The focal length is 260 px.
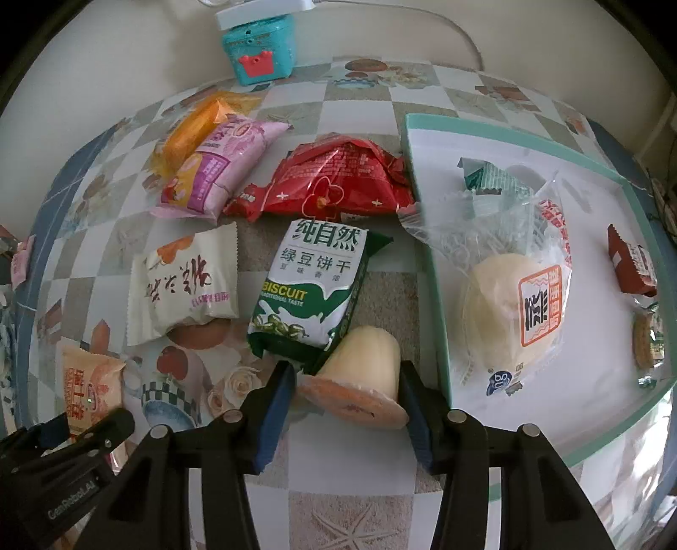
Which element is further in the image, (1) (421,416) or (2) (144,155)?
(2) (144,155)

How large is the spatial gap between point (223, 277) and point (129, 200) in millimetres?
181

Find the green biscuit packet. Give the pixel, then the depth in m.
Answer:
(313,292), 0.113 m

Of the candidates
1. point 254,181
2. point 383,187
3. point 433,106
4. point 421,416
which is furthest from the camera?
point 433,106

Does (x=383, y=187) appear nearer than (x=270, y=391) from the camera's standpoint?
No

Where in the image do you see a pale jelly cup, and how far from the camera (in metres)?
(360, 377), 0.095 metres

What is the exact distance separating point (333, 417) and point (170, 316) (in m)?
0.103

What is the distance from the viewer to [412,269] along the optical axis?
0.142m

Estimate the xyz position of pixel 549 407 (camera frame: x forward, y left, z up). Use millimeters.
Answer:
(109, -124, -66)

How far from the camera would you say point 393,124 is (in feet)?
0.604

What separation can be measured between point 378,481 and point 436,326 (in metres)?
0.085

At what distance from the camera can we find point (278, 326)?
11.0cm

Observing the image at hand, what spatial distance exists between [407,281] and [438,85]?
262 millimetres

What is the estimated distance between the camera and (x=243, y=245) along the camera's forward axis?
153 millimetres

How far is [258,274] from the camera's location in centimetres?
14.6

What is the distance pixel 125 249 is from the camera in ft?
0.526

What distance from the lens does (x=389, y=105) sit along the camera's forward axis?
195mm

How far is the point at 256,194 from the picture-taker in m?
0.142

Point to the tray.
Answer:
[431, 261]

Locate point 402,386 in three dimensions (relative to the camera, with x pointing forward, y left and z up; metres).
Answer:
(0.100, -0.024, -0.036)
